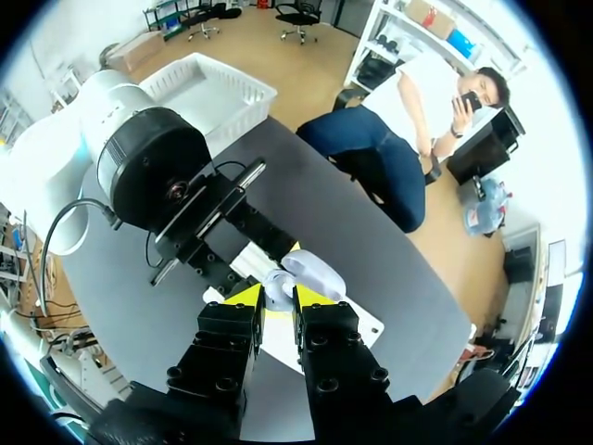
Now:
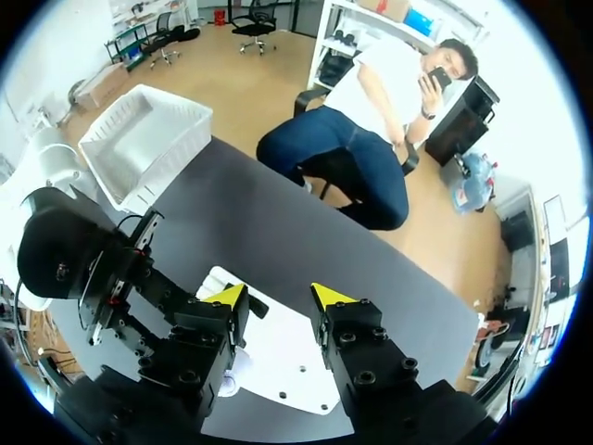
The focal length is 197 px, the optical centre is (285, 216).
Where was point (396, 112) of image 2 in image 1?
[427, 125]
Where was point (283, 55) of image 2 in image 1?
[323, 48]
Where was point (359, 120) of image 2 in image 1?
[393, 125]
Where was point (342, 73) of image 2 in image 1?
[382, 78]
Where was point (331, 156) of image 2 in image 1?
[362, 153]
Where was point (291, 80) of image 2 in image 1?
[329, 74]
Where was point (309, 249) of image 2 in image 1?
[344, 230]
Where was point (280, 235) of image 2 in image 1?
[321, 213]
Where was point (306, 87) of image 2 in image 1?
[343, 84]
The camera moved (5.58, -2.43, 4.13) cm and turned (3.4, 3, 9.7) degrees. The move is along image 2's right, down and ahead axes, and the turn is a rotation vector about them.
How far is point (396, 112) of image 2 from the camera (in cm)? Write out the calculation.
Match in image 1: (427, 125)
Lens distortion: too large to triangulate
Estimated depth ≈ 66.1 cm
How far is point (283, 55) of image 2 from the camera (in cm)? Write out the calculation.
Match in image 1: (323, 48)
Lens distortion: too large to triangulate
Estimated depth ≈ 186.3 cm
